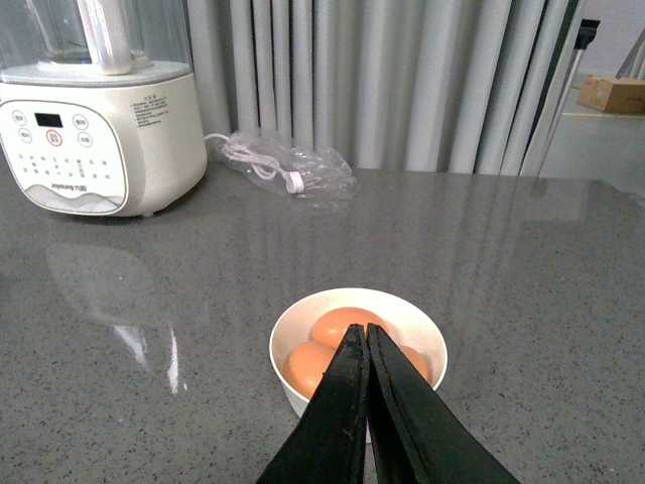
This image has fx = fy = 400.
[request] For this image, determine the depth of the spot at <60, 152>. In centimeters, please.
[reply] About 45 cm
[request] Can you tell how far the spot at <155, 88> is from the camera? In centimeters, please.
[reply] About 46 cm
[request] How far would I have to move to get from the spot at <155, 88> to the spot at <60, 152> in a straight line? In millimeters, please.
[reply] About 129 mm
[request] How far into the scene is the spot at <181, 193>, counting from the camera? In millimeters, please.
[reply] About 545 mm
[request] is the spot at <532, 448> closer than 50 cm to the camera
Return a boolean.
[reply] True
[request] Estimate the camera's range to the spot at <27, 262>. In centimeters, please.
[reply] About 44 cm
